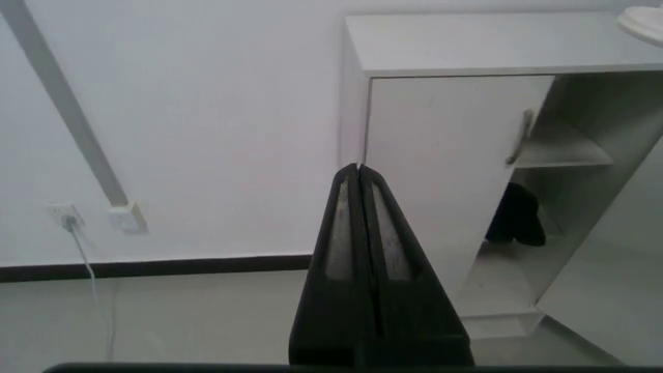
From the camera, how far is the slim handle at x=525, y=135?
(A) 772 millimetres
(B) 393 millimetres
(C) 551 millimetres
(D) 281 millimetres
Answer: C
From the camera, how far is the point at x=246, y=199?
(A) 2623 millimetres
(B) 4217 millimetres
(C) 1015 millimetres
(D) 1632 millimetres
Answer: C
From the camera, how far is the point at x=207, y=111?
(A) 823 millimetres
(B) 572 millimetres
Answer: A
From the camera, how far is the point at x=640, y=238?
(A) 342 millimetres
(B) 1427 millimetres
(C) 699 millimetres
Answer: C
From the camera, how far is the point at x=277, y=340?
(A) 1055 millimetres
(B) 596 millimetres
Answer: A
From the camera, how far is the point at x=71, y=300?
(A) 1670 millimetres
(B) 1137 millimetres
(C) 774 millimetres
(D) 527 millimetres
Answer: B
